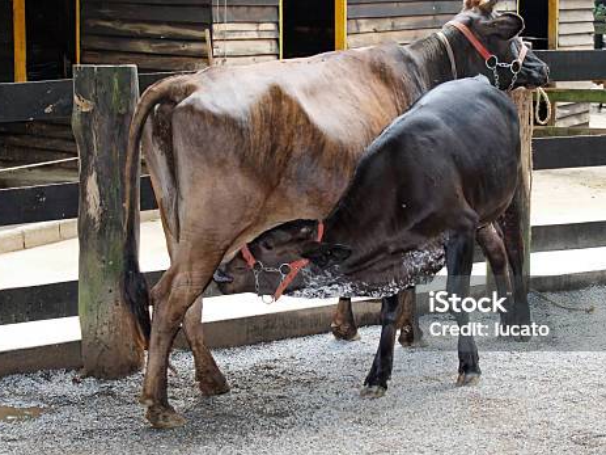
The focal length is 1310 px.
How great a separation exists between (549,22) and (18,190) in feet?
43.1

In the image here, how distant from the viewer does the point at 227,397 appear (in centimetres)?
605

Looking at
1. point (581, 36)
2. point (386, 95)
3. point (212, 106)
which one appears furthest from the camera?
point (581, 36)

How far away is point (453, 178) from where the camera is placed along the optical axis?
6005mm

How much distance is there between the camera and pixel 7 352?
20.8 ft

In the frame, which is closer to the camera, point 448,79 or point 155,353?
point 155,353

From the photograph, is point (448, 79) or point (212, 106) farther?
point (448, 79)

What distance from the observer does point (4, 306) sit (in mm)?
6398

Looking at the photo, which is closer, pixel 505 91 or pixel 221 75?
pixel 221 75

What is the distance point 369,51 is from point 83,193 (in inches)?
64.0

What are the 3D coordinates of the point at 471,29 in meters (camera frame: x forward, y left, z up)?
(7.08, -0.91, 1.07)

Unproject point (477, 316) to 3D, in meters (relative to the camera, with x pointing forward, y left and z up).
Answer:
(7.46, -0.99, -0.51)

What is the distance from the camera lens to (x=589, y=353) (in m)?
6.68

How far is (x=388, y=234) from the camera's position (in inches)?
234

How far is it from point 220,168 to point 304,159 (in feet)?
1.70

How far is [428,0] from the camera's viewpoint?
51.2ft

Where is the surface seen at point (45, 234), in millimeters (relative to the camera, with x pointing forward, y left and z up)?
(11014, 2153, -55)

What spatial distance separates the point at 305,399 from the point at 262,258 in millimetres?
703

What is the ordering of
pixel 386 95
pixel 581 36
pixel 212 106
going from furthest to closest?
pixel 581 36 → pixel 386 95 → pixel 212 106

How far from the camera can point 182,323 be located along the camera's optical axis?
602 cm

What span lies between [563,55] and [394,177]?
2733mm

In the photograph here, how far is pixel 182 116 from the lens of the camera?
18.4 ft

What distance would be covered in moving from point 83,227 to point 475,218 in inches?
73.5
